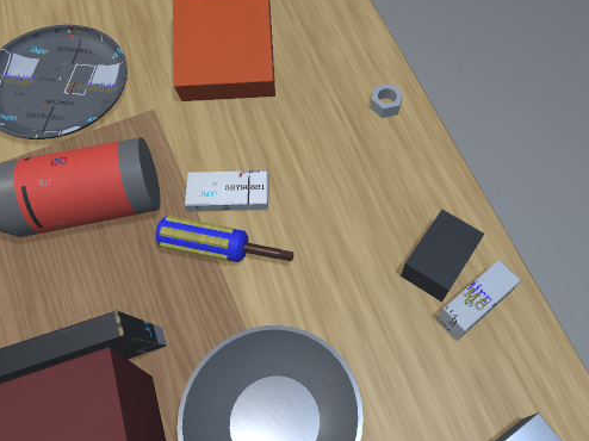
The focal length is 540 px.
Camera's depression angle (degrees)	63 degrees
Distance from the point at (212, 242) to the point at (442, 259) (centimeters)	17.0 cm
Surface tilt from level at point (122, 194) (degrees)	58 degrees
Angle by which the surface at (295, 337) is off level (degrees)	65 degrees
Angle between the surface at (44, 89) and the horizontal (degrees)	0 degrees
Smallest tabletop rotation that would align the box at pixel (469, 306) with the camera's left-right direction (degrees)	38 degrees
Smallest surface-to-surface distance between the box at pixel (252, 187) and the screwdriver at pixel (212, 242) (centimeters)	1.3 cm
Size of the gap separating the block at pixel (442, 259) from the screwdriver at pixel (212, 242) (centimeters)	8.3 cm
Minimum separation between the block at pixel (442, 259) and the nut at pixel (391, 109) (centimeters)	11.3 cm
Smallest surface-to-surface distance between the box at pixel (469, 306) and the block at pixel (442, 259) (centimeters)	0.6 cm
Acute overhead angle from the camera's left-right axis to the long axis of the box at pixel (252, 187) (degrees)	0 degrees
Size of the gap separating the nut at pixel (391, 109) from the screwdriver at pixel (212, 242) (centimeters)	15.6 cm
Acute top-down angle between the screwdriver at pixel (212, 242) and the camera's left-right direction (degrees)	14 degrees
